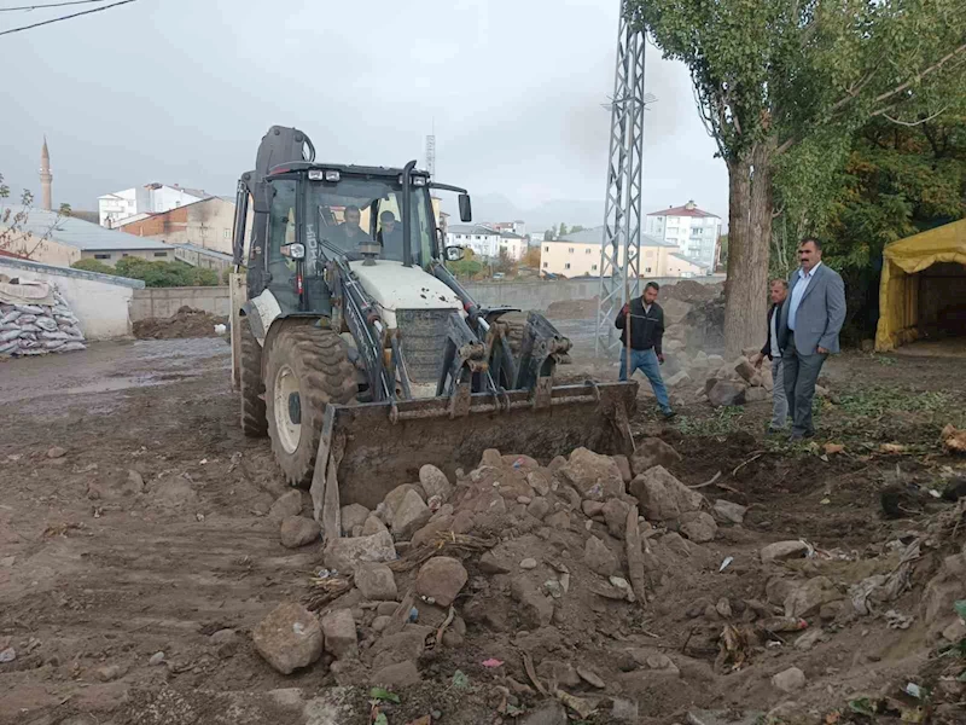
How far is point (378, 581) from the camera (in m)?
4.312
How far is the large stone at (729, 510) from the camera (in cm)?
569.9
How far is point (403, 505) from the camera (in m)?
5.355
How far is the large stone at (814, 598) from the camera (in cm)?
385.7
